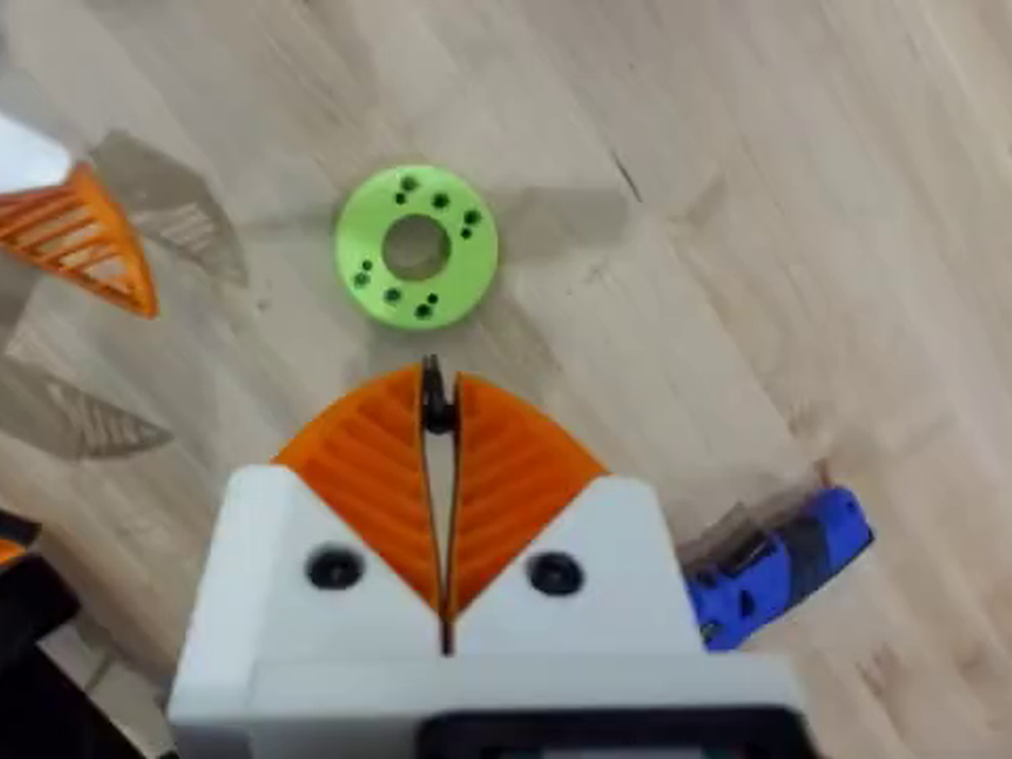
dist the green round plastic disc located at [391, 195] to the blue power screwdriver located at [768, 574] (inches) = 12
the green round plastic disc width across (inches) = 3
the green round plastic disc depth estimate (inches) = 16
